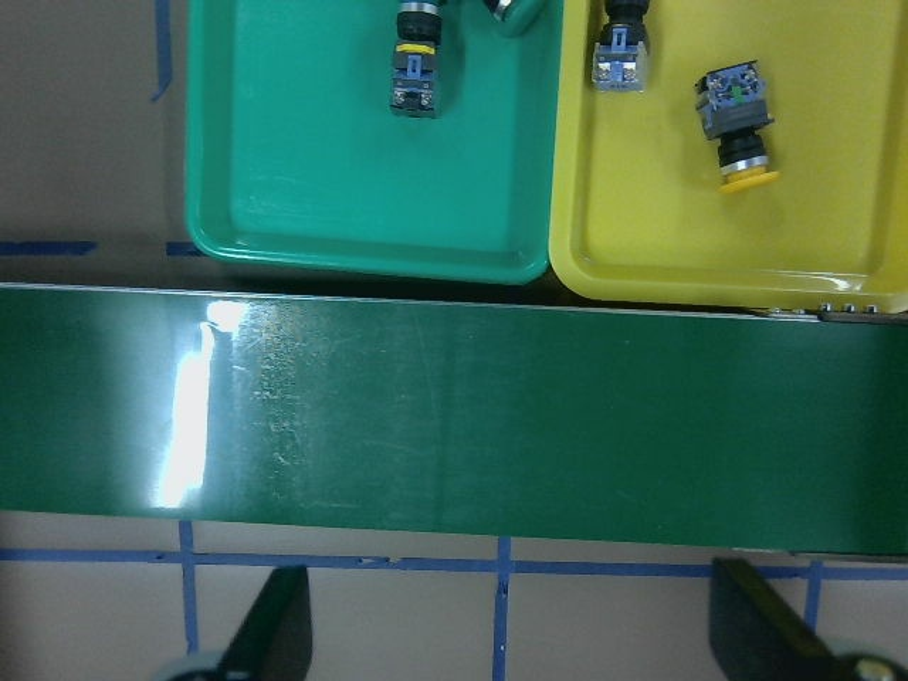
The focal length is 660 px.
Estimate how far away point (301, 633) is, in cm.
13.9
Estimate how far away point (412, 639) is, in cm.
51.6
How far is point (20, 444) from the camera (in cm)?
42.5
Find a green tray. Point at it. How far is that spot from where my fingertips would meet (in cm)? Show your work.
Where the fingertips would meet: at (505, 578), depth ≈ 16.0 cm
Green tray: at (307, 176), depth ≈ 46.3 cm
Ahead = object depth − fingertip depth = 46.3 − 16.0 = 30.3 cm
Right of the fingertips ≈ -11.7 cm
Down from the fingertips ≈ -17.3 cm
Distance = √(ahead² + right² + down²) = √(30.3² + (-11.7)² + (-17.3)²) = 36.8 cm
